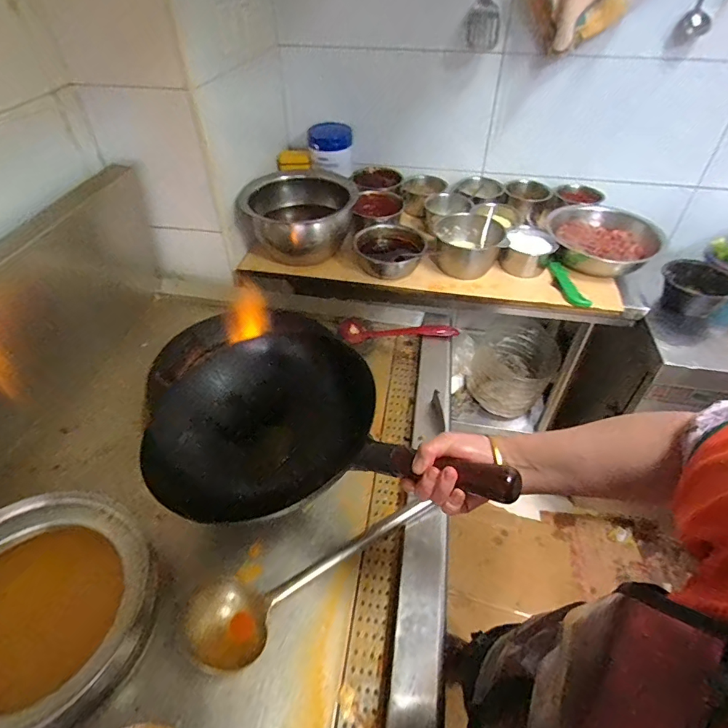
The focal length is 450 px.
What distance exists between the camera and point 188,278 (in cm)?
115.9

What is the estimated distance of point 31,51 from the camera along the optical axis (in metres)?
0.841

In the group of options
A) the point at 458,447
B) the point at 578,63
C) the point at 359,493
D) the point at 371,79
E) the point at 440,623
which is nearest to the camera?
the point at 458,447

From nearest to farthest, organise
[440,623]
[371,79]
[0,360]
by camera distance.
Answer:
1. [440,623]
2. [0,360]
3. [371,79]

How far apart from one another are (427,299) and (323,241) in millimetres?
297

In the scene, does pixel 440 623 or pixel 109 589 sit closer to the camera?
pixel 440 623

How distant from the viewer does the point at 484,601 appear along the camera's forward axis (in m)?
1.382

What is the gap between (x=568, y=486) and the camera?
17.45 inches

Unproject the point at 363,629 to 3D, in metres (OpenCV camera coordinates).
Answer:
(-0.001, 0.379, 0.641)

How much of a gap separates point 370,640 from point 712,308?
106.5cm

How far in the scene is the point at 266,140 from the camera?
129.9cm

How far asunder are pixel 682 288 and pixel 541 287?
0.338 metres

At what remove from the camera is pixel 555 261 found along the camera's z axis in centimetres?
108.6

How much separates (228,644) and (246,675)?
4.4 cm

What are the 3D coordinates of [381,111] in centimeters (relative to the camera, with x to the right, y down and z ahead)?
(5.8, -83.5, 147.6)

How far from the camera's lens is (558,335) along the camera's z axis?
4.982 feet

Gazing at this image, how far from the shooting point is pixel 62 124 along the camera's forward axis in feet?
3.023

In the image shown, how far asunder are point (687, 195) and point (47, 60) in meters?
1.576

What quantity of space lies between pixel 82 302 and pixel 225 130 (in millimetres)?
611

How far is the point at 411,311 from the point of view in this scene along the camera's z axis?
114.2 centimetres

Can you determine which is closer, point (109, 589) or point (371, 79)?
point (109, 589)

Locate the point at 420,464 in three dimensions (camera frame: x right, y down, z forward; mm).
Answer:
(60, 105, 469)

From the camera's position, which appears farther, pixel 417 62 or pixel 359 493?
pixel 417 62
